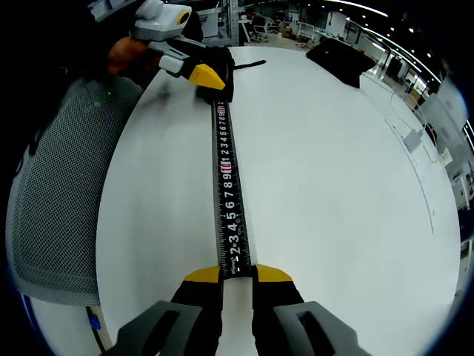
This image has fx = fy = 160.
Measure the width of the tape measure at (234,252) from the image.
Answer: 2.2 cm
